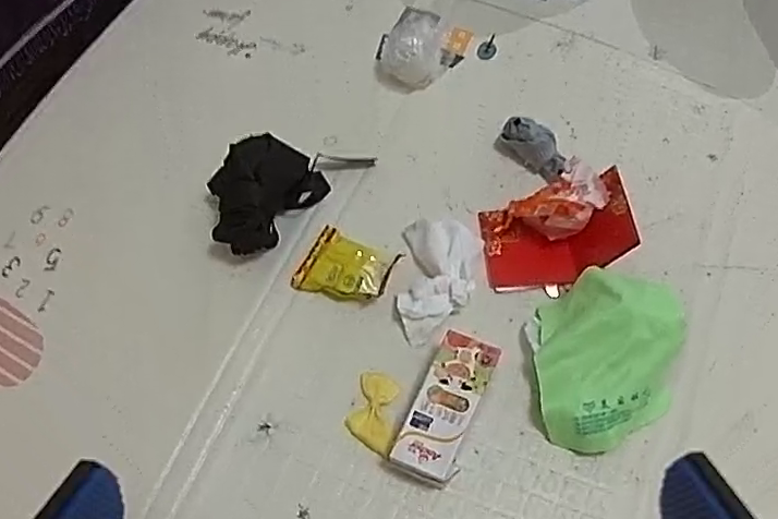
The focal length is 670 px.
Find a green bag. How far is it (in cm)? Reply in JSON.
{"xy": [612, 336], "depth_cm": 53.4}
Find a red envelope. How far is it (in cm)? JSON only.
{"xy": [522, 257], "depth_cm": 61.8}
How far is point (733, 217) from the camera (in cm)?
64.8
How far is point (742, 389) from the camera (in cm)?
56.8
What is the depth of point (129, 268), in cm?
59.7
